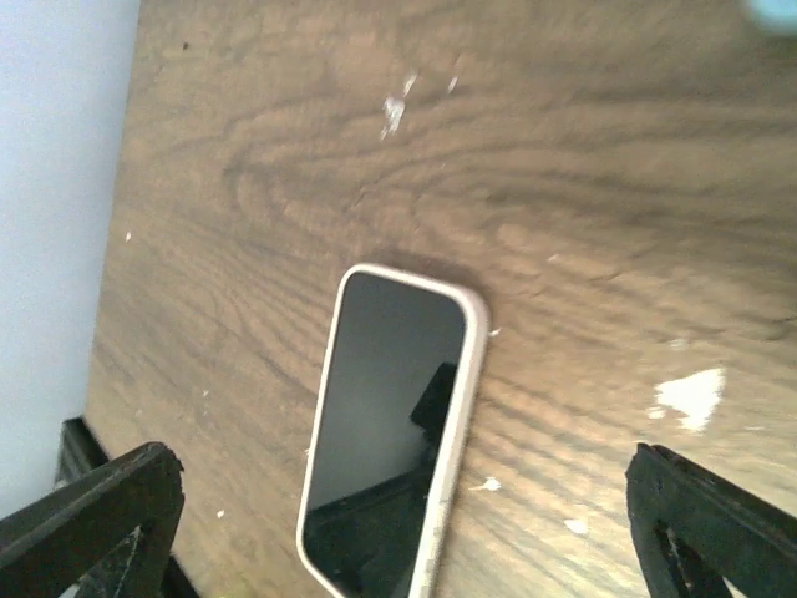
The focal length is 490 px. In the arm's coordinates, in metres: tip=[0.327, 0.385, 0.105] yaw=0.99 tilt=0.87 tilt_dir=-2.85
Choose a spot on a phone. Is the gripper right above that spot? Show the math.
Phone: at (407, 336)
Spot straight below the gripper: (583, 417)
Gap right in the image ≈ -0.065 m
Gap up in the image ≈ 0.027 m
Image right, in the arm's axes = (cos(yaw), sin(yaw)) = (cos(0.99), sin(0.99)) = (0.549, 0.836)
Image up, in the arm's axes = (-sin(yaw), cos(yaw)) = (-0.836, 0.549)
Move = gap right · image right + gap up · image up = -0.065 · (0.549, 0.836) + 0.027 · (-0.836, 0.549) = (-0.058, -0.040) m
Target = tip + move = (0.327, 0.385) + (-0.058, -0.040) = (0.269, 0.345) m
Length of the move = √((-0.058)² + (-0.040)²) = 0.070 m
Lined up (within 0.02 m)? 0.070 ≥ 0.02, so no
